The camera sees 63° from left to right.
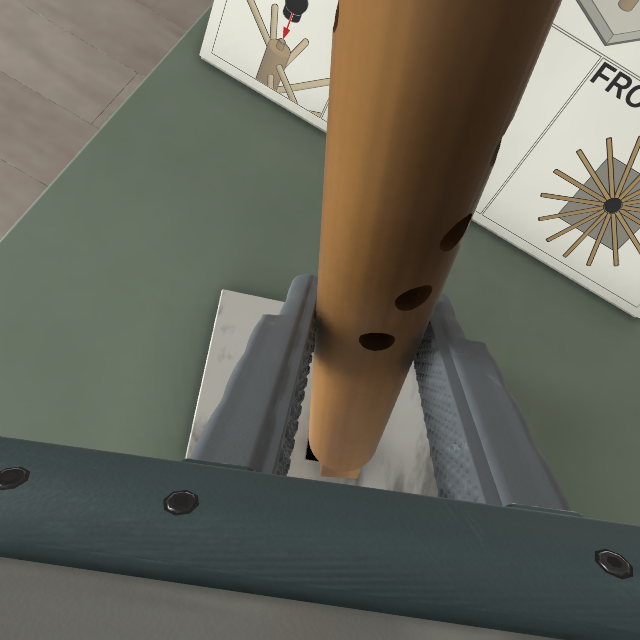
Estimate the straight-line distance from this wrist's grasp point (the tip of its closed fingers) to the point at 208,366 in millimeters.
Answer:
143

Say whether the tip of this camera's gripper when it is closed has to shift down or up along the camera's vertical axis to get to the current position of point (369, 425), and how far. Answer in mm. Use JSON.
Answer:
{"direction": "down", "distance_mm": 48}

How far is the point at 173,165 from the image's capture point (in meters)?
0.389

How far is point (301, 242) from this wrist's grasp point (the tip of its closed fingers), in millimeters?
196

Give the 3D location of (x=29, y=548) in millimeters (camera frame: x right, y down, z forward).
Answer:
(-35, 27, 62)

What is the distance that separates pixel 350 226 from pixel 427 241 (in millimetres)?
18

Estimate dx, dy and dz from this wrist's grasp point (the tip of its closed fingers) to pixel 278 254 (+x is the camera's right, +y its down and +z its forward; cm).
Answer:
(-5.0, -4.5, 17.8)

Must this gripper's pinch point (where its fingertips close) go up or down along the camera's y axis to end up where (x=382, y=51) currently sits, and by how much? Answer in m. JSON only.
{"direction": "up", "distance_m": 0.039}

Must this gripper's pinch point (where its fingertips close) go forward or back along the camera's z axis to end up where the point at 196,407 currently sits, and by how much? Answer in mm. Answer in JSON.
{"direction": "forward", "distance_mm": 100}

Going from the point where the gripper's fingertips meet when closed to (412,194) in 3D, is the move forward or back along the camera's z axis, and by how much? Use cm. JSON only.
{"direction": "back", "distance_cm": 10.2}

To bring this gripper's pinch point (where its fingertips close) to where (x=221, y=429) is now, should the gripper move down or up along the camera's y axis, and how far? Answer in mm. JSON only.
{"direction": "down", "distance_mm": 26}

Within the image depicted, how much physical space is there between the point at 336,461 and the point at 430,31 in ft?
0.713

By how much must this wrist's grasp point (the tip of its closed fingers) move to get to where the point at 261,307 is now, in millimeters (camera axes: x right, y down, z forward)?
(-57, -4, 127)

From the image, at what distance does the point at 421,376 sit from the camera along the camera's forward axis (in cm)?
17.1

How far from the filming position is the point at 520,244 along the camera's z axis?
1.401ft

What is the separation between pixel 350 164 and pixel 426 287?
0.048 metres

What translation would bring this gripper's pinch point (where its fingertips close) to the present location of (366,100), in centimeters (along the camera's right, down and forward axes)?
(-1.1, -3.5, -11.5)

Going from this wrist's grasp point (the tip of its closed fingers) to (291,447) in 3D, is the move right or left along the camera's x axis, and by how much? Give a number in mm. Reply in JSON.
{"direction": "left", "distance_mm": 26}

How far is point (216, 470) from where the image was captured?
7.8 cm

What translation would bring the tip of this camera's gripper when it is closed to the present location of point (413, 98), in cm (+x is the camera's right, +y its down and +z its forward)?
(-0.3, -3.4, -12.0)
